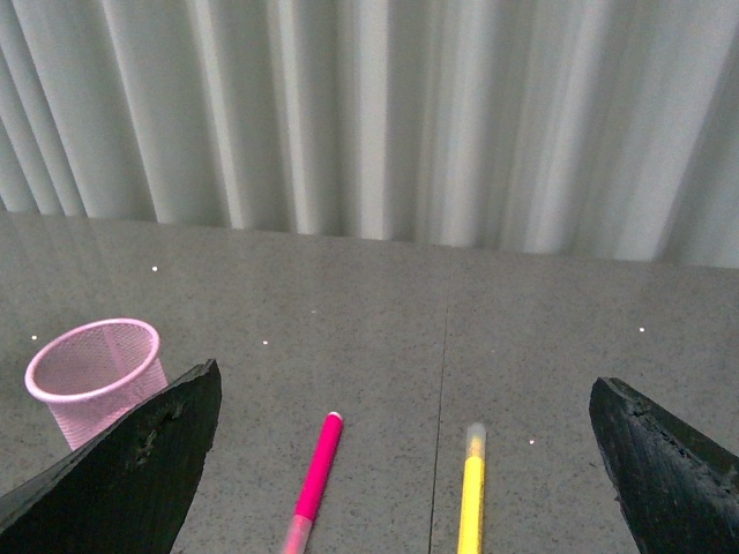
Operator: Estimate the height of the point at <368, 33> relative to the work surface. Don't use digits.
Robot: Twenty-nine centimetres
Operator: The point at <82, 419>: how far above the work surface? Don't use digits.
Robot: Seven centimetres
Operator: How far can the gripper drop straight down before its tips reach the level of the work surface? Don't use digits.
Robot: Twenty-four centimetres
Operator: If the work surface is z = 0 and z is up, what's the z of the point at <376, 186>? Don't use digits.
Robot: Nine centimetres
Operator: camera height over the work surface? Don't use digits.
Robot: Thirty-one centimetres
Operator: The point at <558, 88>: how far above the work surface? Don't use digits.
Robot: Twenty-three centimetres
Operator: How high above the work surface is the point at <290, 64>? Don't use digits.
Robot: Twenty-five centimetres
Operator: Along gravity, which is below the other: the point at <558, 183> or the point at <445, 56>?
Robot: The point at <558, 183>
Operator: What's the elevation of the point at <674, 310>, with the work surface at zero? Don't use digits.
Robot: Zero centimetres
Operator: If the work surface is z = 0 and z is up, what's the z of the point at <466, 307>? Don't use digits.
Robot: Zero centimetres
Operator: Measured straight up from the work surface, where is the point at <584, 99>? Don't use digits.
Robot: Twenty-two centimetres
